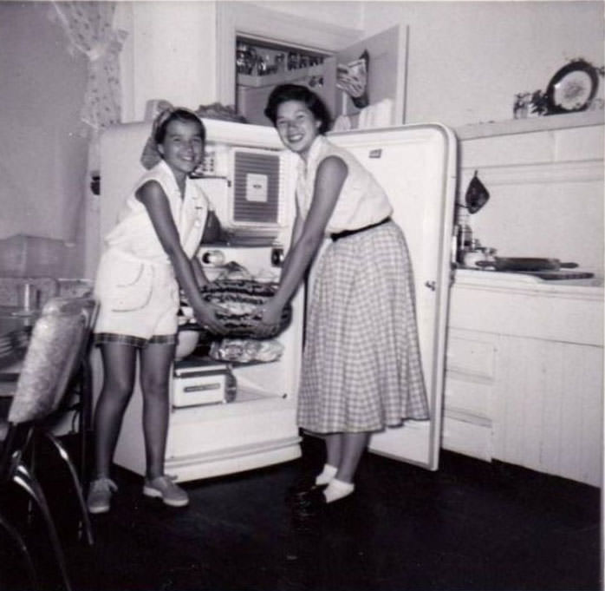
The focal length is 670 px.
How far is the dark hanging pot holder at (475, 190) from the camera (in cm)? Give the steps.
Edge pixels: (476, 171), (471, 214)
Physical size ≈ 22.0 cm
Size in the image = √((476 − 471)² + (214 − 171)²) = 43 px
Distance = focal length × physical size ÷ size in the image = 670 × 22.0 ÷ 43 = 342.8 cm
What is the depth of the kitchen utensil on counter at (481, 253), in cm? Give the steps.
Edge pixels: (462, 254), (496, 254)
Physical size ≈ 15.9 cm
Size in the image = 496 − 462 = 34 px
Distance = focal length × physical size ÷ size in the image = 670 × 15.9 ÷ 34 = 313.3 cm
